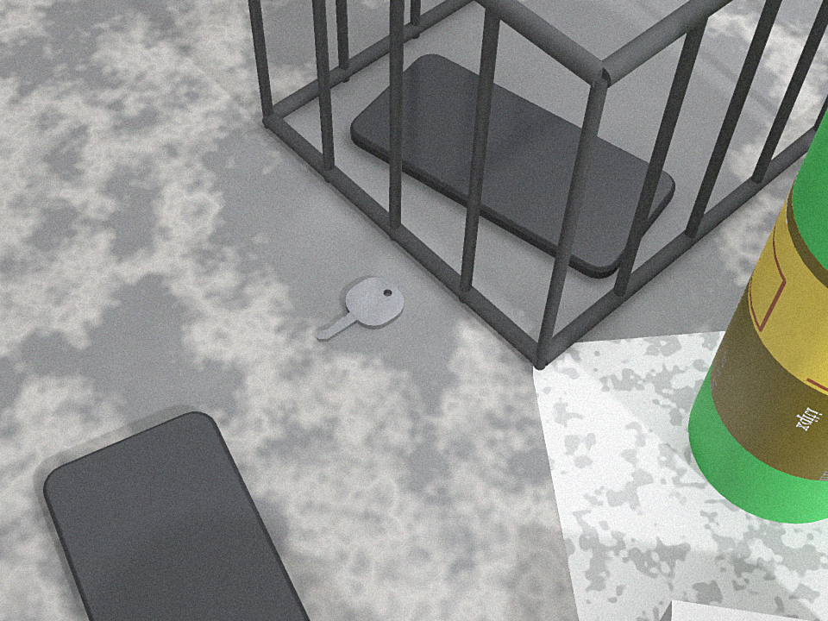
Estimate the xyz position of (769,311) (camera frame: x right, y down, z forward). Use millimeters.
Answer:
(120, 0, 382)

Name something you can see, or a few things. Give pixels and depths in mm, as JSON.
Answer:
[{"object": "key", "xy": [368, 307], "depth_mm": 511}]

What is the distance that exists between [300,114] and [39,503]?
0.776 ft

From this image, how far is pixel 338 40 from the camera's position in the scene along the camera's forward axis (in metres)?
0.572

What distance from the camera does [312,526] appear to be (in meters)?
0.455

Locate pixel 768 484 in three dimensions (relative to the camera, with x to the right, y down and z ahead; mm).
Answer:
(138, 67, 439)

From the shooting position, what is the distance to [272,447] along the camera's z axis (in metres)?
0.475

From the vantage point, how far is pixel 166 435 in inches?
18.41

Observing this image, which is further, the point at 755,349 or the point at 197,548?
the point at 197,548

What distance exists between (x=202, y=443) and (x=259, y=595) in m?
0.070

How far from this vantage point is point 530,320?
51.3cm

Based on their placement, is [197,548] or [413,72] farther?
[413,72]

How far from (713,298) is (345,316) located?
0.556 feet

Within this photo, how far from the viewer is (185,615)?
16.74 inches

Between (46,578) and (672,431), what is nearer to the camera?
(46,578)

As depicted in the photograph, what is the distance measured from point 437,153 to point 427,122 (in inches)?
0.86

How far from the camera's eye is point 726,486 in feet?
1.507

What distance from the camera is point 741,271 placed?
53.1 cm
